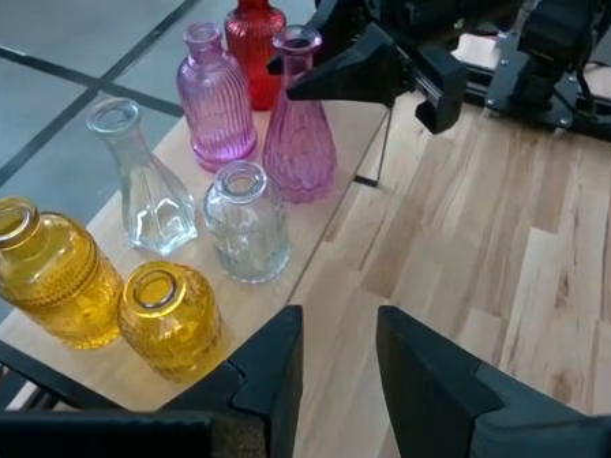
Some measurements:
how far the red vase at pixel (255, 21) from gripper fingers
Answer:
The red vase at pixel (255, 21) is 379 millimetres away.
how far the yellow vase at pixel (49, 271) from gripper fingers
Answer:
The yellow vase at pixel (49, 271) is 224 millimetres away.
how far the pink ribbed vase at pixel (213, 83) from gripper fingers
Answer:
The pink ribbed vase at pixel (213, 83) is 304 millimetres away.
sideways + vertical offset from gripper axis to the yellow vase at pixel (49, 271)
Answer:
The sideways and vertical offset from the gripper's axis to the yellow vase at pixel (49, 271) is 164 millimetres to the left and 47 millimetres down.
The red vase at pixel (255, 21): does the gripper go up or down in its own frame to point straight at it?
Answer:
To aim directly at the red vase at pixel (255, 21), the end effector must shift, in its own frame, up.
